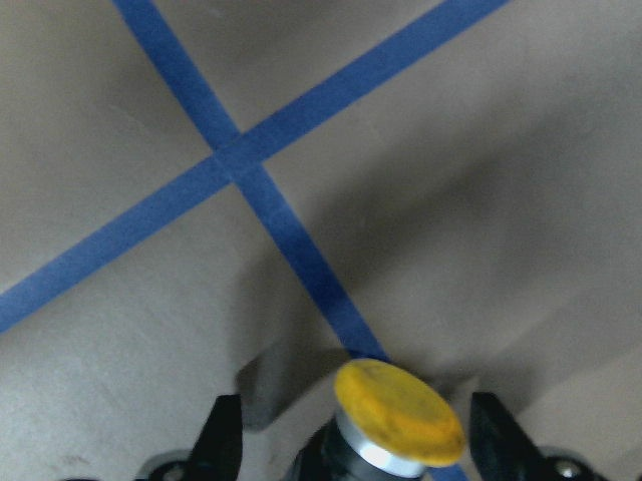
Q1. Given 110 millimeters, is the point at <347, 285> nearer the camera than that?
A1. nope

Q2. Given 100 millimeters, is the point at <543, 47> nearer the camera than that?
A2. nope

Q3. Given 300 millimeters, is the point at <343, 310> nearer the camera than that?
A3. yep

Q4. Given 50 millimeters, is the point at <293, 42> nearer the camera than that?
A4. nope

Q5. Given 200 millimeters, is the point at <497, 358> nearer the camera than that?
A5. yep

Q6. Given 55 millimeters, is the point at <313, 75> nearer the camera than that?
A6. nope

